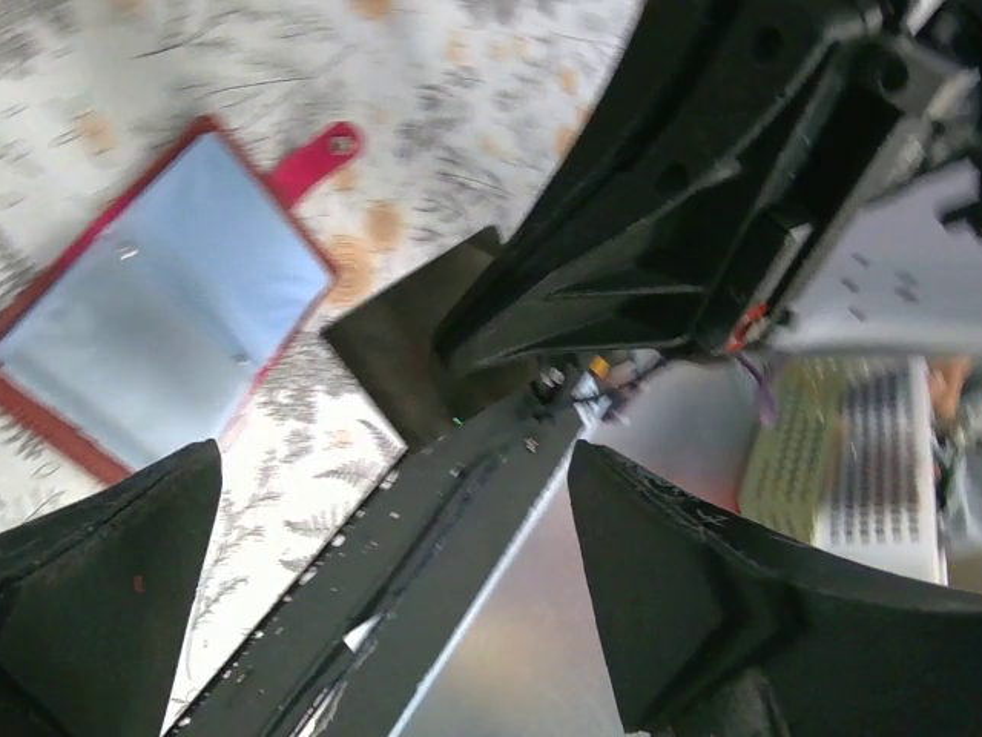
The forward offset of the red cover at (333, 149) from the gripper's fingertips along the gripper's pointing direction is 10 in.
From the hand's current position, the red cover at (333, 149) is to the left.
